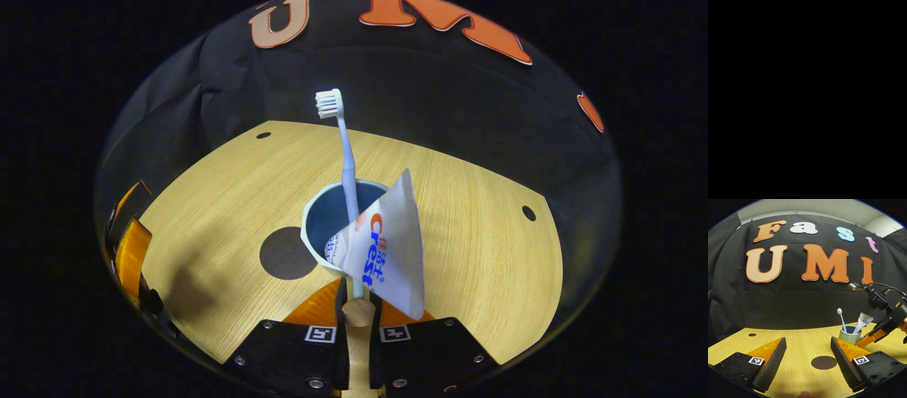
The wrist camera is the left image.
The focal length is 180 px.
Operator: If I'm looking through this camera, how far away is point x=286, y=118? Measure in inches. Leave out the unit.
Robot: 23
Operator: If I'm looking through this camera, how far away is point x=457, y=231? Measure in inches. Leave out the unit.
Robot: 10
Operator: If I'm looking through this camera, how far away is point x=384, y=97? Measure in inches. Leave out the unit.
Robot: 15
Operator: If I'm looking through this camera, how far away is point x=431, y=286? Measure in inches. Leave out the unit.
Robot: 8
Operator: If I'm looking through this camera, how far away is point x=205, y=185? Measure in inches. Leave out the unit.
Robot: 13
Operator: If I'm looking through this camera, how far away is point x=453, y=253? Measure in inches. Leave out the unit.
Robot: 9
